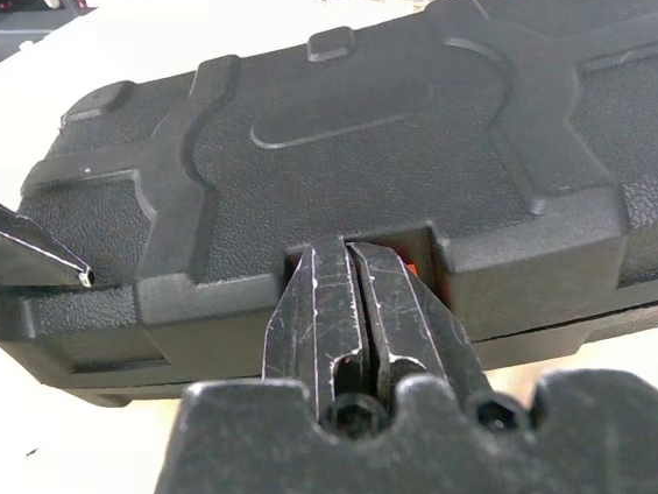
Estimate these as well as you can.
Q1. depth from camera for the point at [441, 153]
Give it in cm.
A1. 11.7 cm

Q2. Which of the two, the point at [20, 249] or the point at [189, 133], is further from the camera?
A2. the point at [189, 133]

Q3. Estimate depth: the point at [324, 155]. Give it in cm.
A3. 12.7 cm

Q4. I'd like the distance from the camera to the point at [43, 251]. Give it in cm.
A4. 10.7 cm

